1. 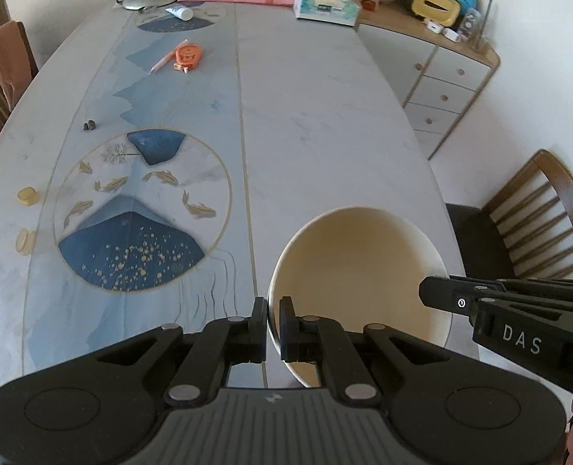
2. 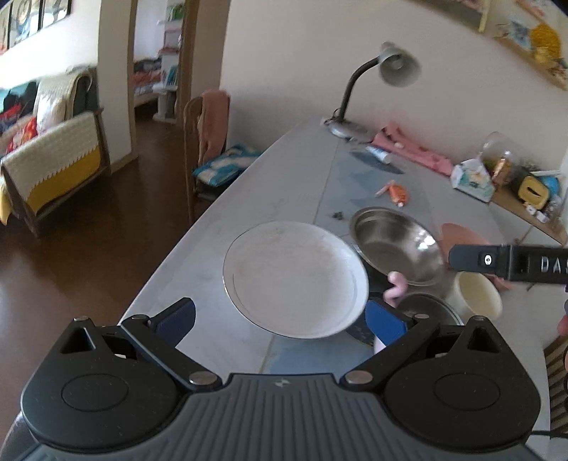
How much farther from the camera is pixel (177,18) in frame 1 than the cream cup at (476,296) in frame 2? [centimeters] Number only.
19.4
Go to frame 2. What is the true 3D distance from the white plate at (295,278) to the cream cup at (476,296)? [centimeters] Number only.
34.7
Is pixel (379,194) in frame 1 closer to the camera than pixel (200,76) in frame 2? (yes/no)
yes
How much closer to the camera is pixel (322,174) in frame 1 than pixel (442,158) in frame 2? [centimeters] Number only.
53.3
